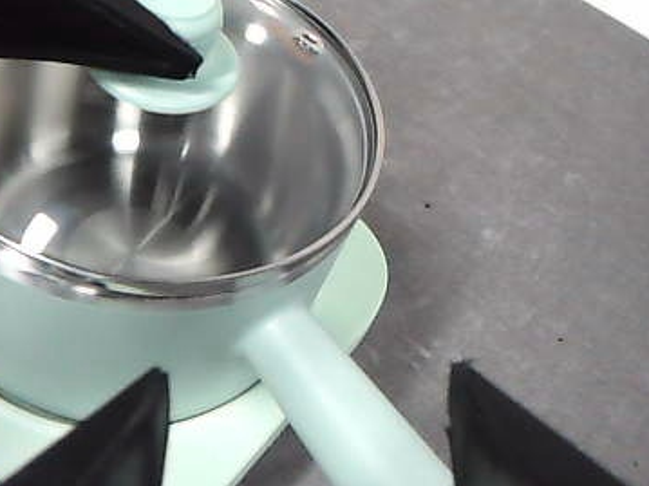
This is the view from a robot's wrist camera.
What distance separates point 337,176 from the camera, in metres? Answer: 0.282
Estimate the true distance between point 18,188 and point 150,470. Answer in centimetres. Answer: 19.7
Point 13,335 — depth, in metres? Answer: 0.254
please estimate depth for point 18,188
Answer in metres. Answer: 0.282
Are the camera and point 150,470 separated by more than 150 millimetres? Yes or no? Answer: no
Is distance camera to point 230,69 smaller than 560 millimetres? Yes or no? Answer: yes
